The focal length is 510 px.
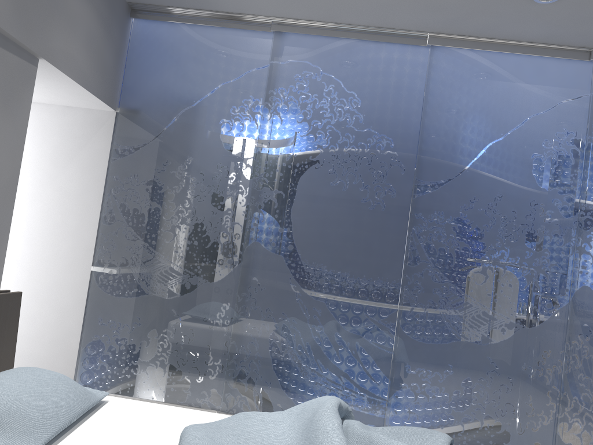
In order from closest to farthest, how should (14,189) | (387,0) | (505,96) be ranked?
(14,189)
(387,0)
(505,96)

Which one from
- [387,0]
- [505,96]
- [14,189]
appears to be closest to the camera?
[14,189]

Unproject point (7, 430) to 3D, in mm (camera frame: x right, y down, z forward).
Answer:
(-910, 654, 1618)

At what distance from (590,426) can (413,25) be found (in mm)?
2761

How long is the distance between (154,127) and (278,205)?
1040mm

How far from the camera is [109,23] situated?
336cm

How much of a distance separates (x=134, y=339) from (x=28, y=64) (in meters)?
1.84

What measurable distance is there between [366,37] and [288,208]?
128 centimetres

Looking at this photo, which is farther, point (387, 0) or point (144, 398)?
point (144, 398)

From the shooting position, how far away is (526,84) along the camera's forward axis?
133 inches

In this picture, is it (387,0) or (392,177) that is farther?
(392,177)

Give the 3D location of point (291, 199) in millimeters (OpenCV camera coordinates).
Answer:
(-33, -154, 3457)

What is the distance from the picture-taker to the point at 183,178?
354cm

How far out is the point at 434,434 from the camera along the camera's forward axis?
2095 millimetres

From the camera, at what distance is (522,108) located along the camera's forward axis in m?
3.37

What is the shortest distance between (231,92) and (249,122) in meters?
0.25

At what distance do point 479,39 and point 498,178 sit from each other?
0.94 m

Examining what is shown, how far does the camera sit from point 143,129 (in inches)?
141

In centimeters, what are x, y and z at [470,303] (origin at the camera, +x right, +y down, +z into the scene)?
(112, 52, 330)

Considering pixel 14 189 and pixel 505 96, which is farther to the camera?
pixel 505 96

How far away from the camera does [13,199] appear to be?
2616 mm

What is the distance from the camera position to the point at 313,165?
3463mm

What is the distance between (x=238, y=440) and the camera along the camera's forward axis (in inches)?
75.7
